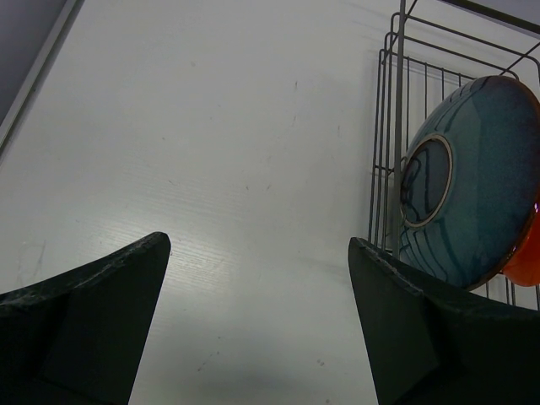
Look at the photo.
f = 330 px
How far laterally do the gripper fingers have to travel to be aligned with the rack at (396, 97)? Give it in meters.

About 0.185 meters right, I think.

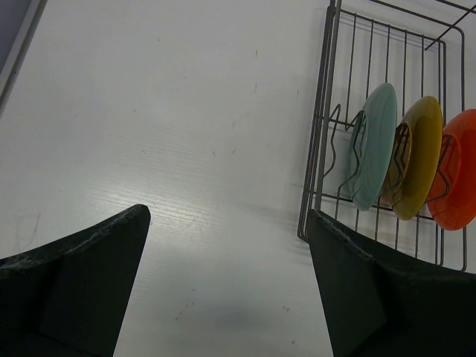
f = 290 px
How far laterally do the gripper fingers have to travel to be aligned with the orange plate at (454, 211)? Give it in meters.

About 0.256 meters right, I think.

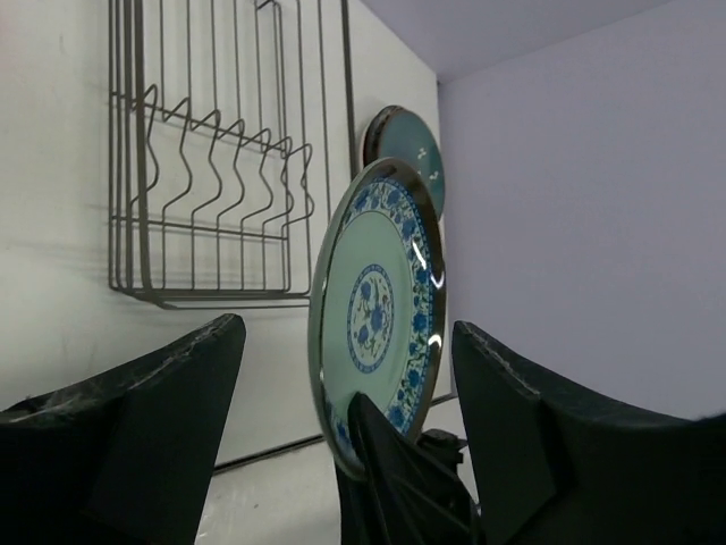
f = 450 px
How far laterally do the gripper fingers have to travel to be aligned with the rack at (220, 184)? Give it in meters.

About 0.151 meters left, I think.

